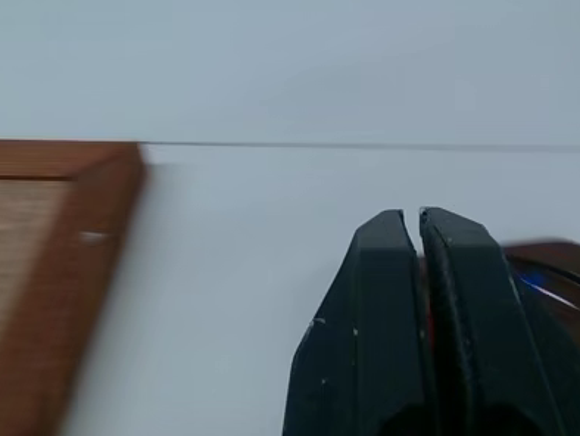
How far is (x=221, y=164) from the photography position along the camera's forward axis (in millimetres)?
232

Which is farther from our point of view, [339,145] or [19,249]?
[339,145]

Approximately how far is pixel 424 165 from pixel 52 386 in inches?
5.88

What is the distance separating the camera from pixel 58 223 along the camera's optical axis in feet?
0.622

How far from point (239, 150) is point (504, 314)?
18.1 centimetres

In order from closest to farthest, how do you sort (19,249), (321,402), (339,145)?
(321,402)
(19,249)
(339,145)

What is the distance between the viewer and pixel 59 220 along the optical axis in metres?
0.190

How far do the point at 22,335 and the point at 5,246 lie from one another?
35 mm

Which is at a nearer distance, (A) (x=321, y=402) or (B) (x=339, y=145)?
(A) (x=321, y=402)

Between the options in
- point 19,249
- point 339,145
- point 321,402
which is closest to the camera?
point 321,402

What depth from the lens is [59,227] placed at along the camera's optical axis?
0.188 meters

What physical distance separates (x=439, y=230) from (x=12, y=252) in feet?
0.476

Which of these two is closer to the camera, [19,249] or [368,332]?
[368,332]

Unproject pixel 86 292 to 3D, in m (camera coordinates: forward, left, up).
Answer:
(0.181, 0.060, -0.022)

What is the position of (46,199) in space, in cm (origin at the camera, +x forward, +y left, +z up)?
(19.7, 7.9, 0.6)

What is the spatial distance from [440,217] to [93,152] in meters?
0.153

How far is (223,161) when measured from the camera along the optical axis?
0.766 feet

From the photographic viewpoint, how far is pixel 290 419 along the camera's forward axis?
6.1 cm

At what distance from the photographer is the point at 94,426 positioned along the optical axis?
170 millimetres

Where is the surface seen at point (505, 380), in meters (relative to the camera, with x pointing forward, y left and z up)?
(0.059, -0.022, -0.017)

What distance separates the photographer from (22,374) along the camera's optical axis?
0.509 ft

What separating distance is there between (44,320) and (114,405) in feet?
0.104

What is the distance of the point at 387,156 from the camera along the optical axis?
0.763 feet
